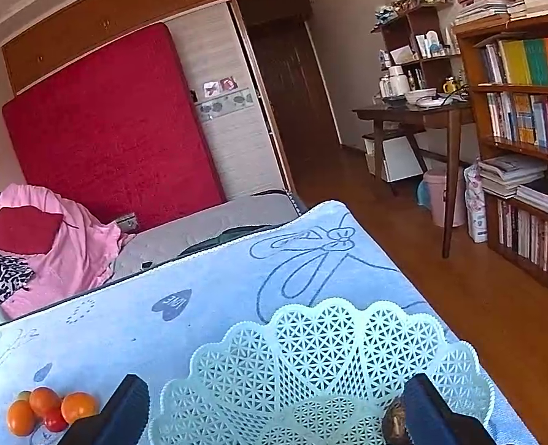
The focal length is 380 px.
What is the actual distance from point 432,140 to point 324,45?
280.0cm

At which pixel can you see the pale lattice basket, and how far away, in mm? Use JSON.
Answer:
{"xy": [319, 345], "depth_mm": 298}

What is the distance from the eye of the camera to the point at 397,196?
112.13 inches

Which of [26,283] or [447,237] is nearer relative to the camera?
[26,283]

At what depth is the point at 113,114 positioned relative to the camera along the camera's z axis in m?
2.984

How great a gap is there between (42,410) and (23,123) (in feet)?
11.792

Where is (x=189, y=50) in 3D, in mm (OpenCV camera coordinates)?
(-760, -1620, 3191)

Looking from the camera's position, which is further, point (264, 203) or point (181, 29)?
point (181, 29)

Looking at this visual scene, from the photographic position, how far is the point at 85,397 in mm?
320

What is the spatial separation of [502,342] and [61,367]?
1.327 meters

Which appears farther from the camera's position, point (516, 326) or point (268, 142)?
point (268, 142)

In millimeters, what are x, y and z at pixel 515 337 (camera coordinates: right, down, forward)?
(879, 380, 1116)

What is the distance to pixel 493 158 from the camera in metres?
1.551

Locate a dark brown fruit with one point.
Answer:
(395, 425)

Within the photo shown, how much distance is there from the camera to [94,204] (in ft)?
10.269

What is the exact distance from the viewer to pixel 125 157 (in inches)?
120.51

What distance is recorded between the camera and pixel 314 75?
5.385 meters

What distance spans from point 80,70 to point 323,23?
3.001 m

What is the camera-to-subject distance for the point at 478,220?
1780 mm
